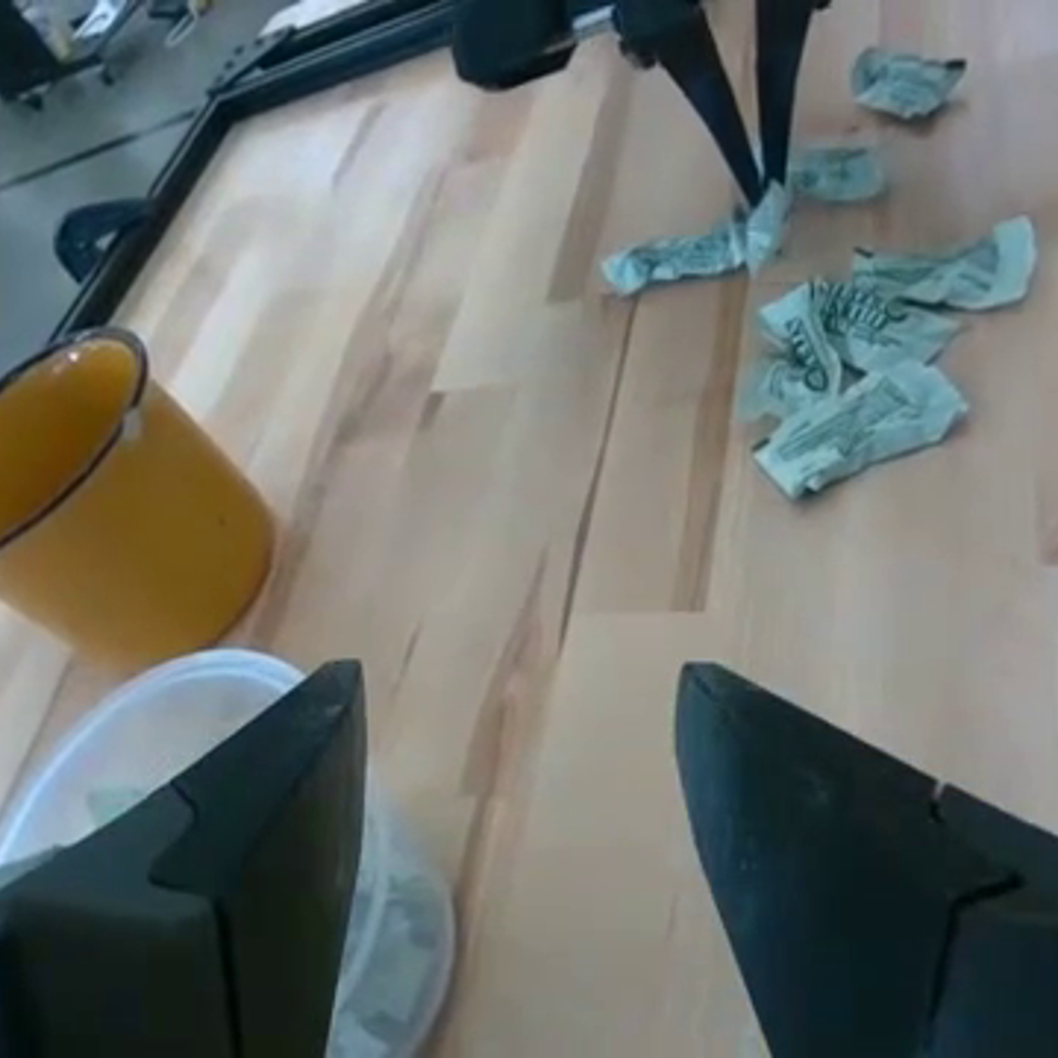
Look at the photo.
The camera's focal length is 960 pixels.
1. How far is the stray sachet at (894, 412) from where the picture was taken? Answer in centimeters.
28.7 cm
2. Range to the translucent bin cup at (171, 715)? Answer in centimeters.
25.3 cm
